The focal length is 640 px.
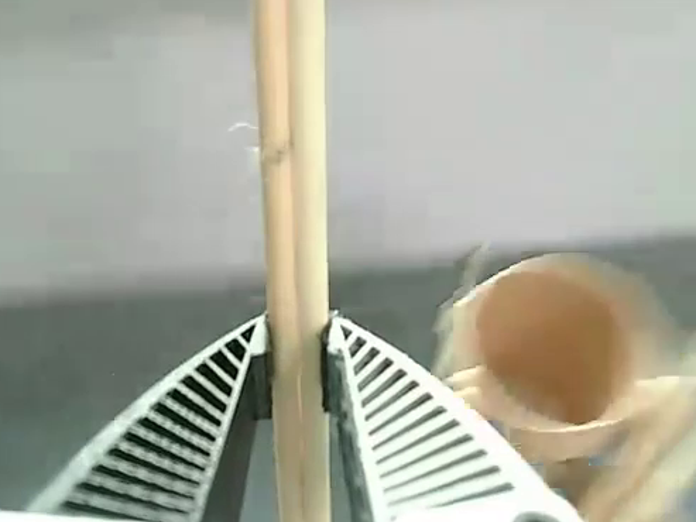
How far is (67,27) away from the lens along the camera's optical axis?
357 millimetres

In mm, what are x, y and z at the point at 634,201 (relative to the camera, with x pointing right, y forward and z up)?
(209, 479, 44)

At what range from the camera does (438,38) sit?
0.370m

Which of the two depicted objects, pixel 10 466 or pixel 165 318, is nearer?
pixel 10 466

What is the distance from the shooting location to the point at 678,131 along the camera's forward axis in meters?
0.430

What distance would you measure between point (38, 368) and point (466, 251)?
34.0cm

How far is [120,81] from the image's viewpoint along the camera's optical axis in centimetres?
38.6

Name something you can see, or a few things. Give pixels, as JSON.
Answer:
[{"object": "paper cups", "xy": [558, 346]}]

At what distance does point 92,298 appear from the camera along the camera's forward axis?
512 millimetres

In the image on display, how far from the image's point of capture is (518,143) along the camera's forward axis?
1.423ft

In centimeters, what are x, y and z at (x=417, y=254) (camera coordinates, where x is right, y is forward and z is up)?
(5.5, 51.3, 0.5)

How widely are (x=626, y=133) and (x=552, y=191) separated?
2.48 inches

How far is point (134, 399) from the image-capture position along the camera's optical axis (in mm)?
450

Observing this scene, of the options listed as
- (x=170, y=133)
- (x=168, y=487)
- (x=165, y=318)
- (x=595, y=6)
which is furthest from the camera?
(x=165, y=318)

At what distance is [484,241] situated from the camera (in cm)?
50.8

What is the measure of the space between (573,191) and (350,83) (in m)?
0.188

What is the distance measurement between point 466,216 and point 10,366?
36.4 cm

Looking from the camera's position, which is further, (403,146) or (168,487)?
(403,146)
